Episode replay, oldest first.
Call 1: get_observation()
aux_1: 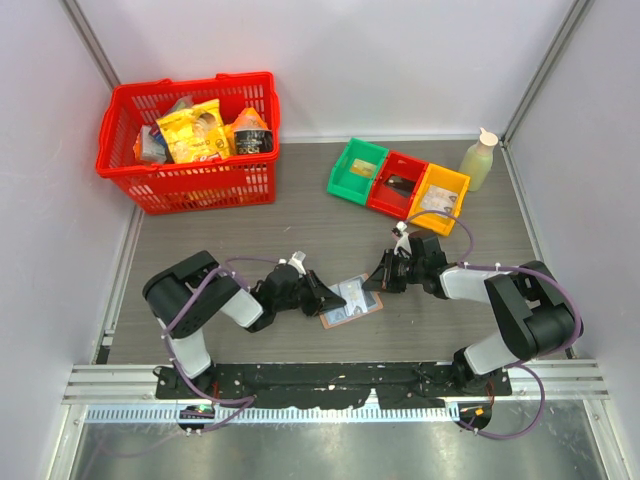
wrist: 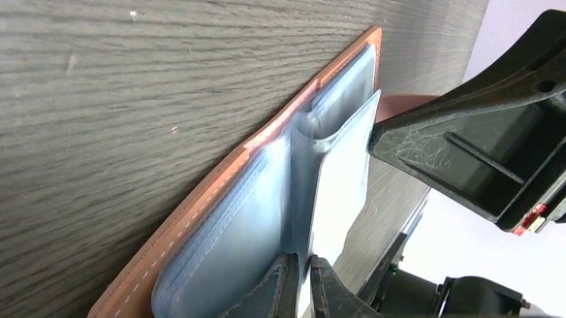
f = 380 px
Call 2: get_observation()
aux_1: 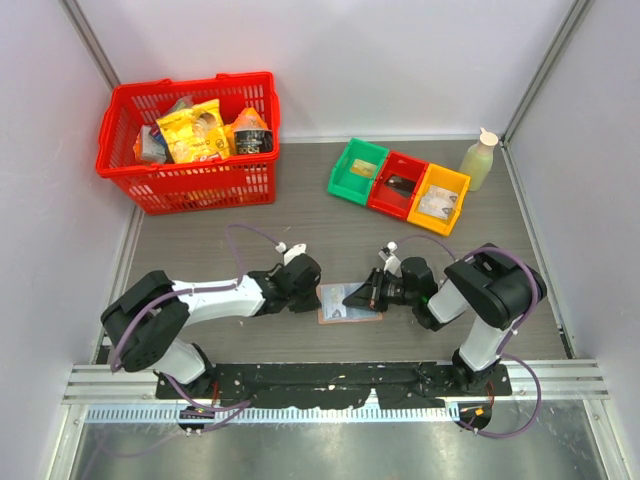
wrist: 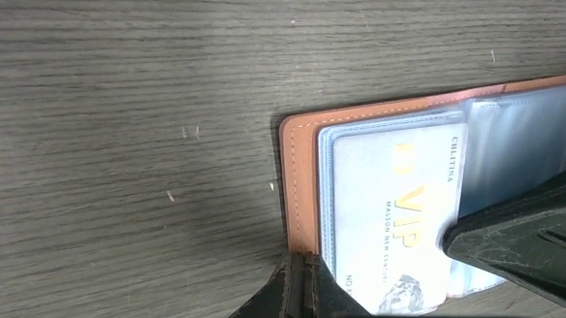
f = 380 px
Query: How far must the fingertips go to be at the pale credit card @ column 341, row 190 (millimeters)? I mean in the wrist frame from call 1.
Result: 37 mm
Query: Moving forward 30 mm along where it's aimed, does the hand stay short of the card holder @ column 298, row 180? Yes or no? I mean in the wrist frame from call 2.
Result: no
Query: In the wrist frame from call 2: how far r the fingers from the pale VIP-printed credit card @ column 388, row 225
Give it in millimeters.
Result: 38 mm
